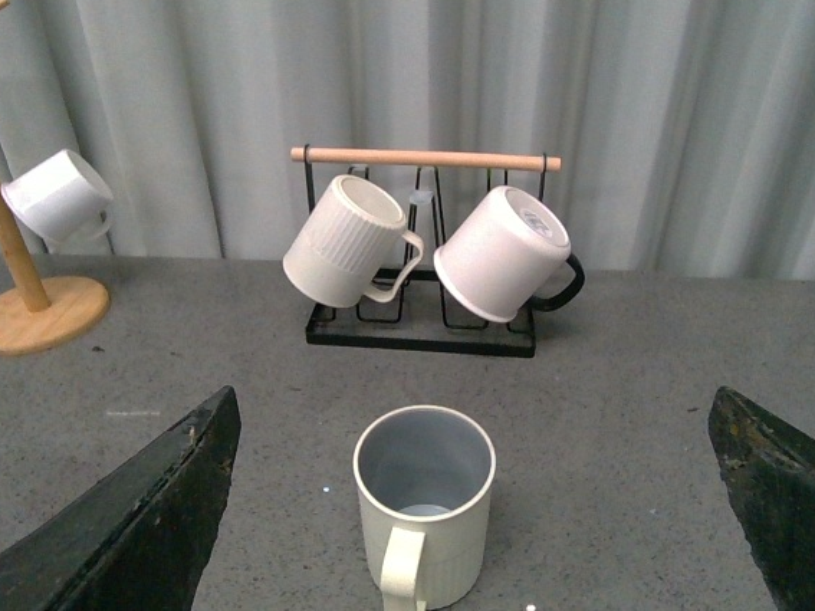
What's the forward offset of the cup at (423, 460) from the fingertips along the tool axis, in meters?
0.194

